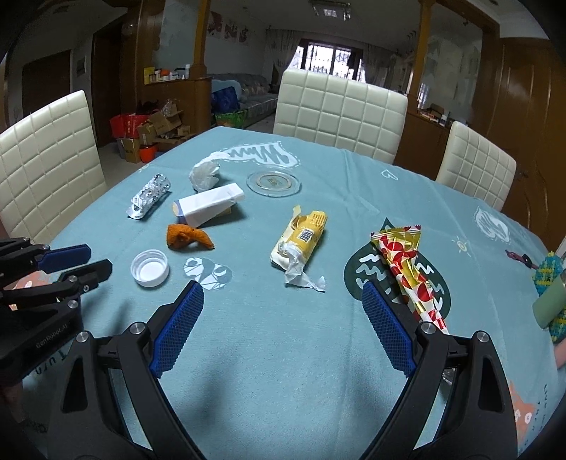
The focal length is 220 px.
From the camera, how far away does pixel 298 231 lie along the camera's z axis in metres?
0.22

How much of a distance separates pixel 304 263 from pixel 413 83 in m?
2.00

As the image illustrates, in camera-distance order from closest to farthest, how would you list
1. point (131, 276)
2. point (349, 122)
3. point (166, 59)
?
point (131, 276) → point (349, 122) → point (166, 59)

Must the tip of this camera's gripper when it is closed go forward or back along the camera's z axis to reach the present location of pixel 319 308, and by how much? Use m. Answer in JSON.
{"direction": "forward", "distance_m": 0.054}

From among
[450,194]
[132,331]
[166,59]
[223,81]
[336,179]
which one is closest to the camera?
[132,331]

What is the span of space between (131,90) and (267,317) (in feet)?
9.27

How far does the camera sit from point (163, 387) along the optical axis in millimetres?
109

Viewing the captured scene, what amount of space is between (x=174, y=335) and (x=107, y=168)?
276.6 cm

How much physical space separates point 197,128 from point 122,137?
954 millimetres

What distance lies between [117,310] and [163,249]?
0.282 ft

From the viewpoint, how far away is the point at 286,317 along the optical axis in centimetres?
17.4

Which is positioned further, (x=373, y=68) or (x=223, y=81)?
(x=373, y=68)

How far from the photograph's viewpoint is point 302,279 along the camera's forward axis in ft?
0.65

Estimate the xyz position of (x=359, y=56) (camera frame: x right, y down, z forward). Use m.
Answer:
(1.888, -4.192, 3.874)

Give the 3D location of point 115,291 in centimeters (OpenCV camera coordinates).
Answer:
(-16.2, 6.2, 15.9)

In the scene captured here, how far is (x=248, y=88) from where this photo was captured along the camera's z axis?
12.279 ft

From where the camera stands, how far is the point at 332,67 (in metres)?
4.29

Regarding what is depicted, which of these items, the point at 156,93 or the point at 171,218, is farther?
the point at 156,93

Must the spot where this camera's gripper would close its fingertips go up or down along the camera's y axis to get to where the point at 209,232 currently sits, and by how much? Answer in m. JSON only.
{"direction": "up", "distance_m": 0.030}

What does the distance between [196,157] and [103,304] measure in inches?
12.80

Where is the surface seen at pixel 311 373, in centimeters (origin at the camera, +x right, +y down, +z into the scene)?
(2.2, 11.0, 13.7)

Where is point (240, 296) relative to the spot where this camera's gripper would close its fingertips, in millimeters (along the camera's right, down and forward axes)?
(-38, 24, 54)

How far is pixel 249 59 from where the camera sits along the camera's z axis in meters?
3.80

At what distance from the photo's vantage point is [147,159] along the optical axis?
195.1 centimetres

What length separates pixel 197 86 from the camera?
1.70 m

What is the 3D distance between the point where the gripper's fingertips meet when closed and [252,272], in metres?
0.08

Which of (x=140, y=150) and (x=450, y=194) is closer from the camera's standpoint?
(x=450, y=194)
